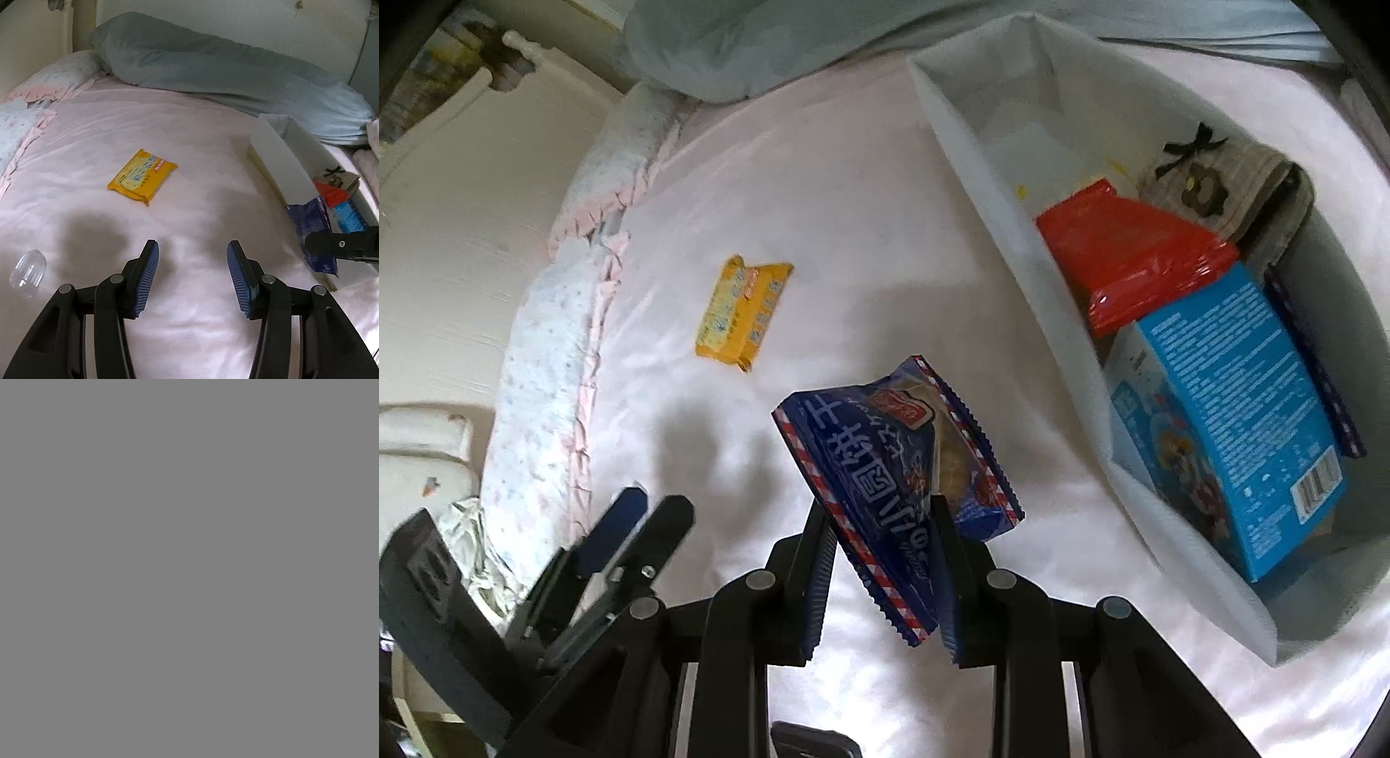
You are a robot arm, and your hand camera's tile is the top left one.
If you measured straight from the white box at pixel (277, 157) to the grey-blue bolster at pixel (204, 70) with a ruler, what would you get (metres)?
about 0.400 metres
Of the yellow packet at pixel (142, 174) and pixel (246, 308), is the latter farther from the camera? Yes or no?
no
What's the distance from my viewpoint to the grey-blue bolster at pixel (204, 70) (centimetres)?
about 48.2 centimetres
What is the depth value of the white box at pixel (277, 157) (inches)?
about 10.8 inches
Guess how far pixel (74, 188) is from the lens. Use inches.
about 10.4 inches
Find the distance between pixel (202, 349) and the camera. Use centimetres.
about 14.7 centimetres
